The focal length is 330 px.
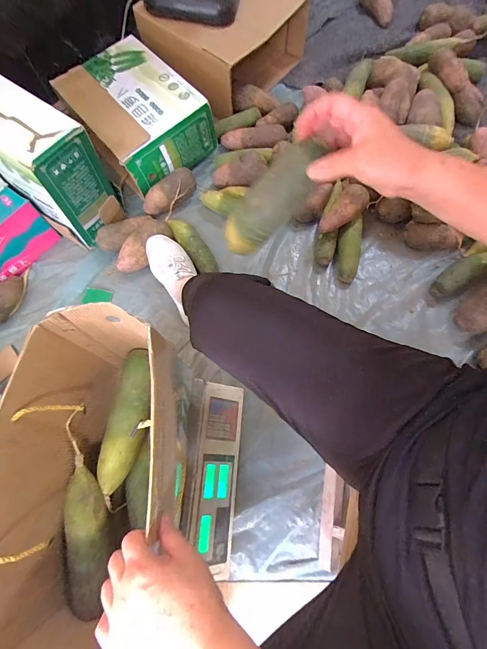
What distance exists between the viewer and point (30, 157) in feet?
2.04

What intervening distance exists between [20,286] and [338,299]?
74.8 cm

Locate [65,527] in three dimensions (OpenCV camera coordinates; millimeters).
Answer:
(-243, 277, 454)

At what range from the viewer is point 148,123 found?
31.83 inches

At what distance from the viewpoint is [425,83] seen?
916 millimetres

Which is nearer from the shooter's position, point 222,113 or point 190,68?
point 190,68

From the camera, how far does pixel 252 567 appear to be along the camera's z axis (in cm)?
61.5

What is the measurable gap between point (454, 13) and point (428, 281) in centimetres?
94.9

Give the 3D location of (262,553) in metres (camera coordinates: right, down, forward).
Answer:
(0.036, 0.431, 0.623)

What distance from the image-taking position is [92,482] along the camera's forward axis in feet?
1.60

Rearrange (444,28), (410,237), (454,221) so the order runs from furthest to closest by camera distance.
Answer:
(444,28)
(410,237)
(454,221)

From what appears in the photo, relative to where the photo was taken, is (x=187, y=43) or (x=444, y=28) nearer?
(x=187, y=43)

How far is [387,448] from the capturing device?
0.37 m

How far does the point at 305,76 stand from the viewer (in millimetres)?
1068

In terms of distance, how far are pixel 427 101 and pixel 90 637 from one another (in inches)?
48.30

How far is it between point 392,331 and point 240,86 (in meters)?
0.78

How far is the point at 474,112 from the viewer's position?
973 mm

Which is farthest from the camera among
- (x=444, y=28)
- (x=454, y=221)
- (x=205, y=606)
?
(x=444, y=28)

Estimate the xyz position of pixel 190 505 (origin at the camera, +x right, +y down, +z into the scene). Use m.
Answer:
(-0.089, 0.304, 0.556)

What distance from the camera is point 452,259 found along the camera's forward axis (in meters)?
0.83

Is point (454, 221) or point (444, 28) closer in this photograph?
point (454, 221)

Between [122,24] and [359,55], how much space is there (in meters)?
0.74

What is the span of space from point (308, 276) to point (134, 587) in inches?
26.81
